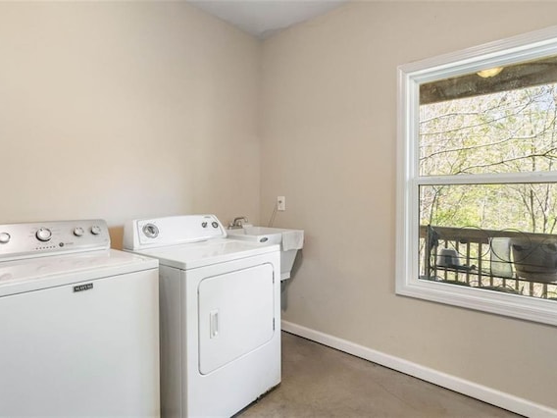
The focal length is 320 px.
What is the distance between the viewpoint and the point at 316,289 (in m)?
2.61

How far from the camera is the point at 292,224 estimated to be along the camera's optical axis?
2.76 metres

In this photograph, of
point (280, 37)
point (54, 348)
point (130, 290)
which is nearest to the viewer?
point (54, 348)

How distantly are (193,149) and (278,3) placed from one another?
1239 mm

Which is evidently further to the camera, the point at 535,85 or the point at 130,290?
the point at 535,85

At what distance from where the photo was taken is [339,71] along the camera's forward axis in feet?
7.97

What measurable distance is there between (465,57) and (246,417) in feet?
7.65

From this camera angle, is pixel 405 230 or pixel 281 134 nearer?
pixel 405 230

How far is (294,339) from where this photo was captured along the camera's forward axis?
266 cm

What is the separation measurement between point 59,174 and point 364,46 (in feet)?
6.98

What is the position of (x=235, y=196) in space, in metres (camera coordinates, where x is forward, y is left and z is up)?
(2.77, 0.37, 0.11)

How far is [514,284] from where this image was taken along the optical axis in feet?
6.17

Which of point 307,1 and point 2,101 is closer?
point 2,101

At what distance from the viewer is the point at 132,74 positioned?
2070 mm

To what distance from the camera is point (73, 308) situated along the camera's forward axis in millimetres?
1181

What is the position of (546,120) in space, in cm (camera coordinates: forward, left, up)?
(178, -142, 47)

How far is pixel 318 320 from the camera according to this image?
102 inches

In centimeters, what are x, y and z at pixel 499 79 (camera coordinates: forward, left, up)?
(191, -126, 74)

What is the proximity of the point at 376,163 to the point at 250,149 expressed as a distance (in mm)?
1141

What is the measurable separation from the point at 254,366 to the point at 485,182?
5.53 feet

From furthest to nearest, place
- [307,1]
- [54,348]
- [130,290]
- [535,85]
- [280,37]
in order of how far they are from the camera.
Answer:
1. [280,37]
2. [307,1]
3. [535,85]
4. [130,290]
5. [54,348]

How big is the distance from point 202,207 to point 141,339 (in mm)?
1268

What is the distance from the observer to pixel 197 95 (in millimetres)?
2460
